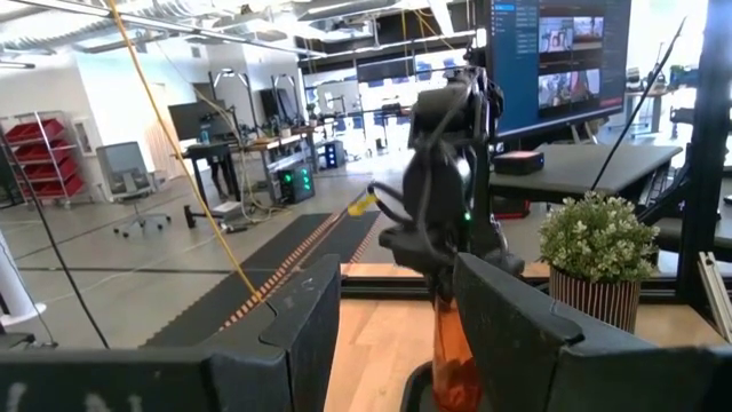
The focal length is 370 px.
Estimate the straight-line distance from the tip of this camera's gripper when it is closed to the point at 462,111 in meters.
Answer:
0.329

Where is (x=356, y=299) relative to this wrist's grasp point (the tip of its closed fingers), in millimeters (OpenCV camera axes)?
(-38, 180, 710)

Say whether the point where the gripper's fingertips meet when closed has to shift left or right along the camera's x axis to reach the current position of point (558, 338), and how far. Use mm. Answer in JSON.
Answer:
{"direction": "right", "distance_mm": 21}

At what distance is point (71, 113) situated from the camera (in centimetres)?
506.8

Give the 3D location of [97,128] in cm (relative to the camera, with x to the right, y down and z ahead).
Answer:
(-376.4, -112.0, 508.1)

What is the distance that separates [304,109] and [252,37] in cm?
121.3

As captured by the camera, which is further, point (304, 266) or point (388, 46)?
point (388, 46)

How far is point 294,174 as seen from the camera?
15.128ft

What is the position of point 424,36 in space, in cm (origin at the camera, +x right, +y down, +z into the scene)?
(80.6, -249.3, 530.0)

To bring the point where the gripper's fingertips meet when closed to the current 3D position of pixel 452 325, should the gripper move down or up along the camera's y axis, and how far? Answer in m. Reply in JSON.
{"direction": "down", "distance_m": 0.126}

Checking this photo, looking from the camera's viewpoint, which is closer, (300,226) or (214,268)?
(214,268)

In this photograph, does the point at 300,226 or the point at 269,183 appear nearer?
the point at 300,226

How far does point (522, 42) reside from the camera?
0.981m

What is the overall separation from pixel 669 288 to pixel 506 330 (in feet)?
2.730

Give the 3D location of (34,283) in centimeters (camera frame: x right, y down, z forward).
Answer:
(-294.7, 65.1, 322.8)

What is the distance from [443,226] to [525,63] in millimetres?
832

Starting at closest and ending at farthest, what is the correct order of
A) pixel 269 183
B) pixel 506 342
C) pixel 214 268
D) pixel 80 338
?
1. pixel 506 342
2. pixel 80 338
3. pixel 214 268
4. pixel 269 183

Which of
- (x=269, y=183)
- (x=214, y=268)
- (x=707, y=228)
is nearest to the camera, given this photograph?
(x=707, y=228)

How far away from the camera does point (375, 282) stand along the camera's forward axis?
85.5 centimetres

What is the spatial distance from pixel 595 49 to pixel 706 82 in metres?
0.713

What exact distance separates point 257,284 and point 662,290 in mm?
2481

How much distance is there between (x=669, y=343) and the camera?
58.2cm

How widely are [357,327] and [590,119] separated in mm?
1053

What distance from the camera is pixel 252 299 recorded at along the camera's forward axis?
8.279ft

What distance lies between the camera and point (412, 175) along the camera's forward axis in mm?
363

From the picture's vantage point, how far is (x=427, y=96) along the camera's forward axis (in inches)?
16.28

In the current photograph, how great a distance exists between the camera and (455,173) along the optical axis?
0.348m
